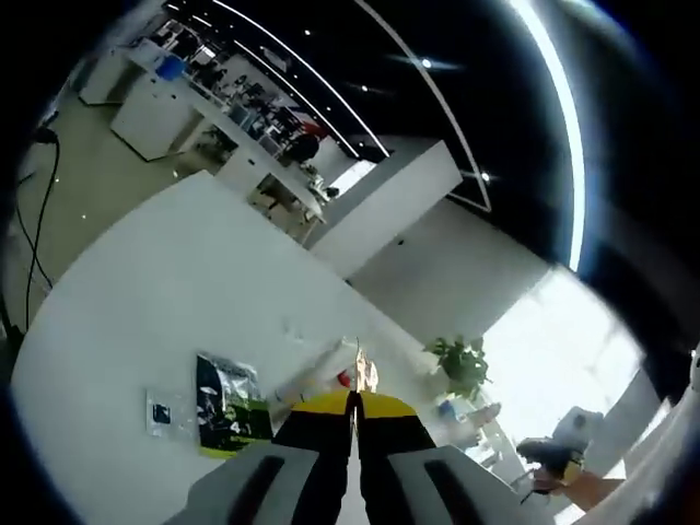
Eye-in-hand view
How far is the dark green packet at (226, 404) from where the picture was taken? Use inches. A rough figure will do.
Depth: 10 in.
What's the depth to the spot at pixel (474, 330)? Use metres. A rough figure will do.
2.37 m, roughly.
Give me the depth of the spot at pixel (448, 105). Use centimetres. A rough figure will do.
186 cm from the camera.
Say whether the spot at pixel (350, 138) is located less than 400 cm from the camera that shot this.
no
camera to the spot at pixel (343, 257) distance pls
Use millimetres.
2978 mm or so.
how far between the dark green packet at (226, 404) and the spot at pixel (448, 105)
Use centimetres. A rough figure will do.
approx 296 cm
